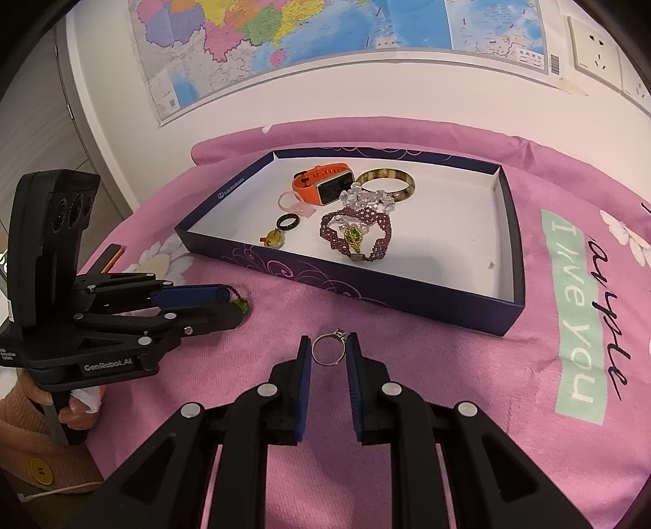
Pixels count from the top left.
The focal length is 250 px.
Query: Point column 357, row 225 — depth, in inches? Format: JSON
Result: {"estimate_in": 7.7}
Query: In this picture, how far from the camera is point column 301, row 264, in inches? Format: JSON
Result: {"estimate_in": 6.1}
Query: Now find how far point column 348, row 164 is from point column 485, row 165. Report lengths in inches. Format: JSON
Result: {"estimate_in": 6.2}
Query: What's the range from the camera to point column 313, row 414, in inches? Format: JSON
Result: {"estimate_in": 4.6}
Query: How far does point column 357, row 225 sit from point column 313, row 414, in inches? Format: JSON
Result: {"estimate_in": 5.6}
